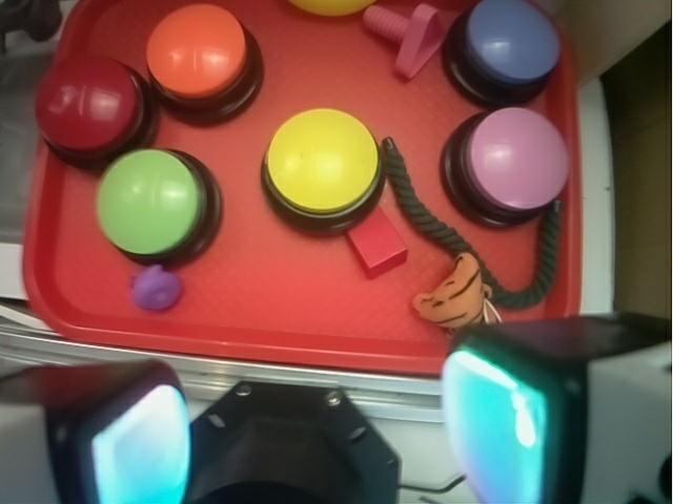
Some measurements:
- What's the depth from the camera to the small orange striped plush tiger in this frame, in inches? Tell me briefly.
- Close to 8.4 inches.
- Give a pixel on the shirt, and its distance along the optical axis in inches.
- I can't tell, because I don't see any shirt.
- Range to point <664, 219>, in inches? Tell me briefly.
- 8.7 inches or so.
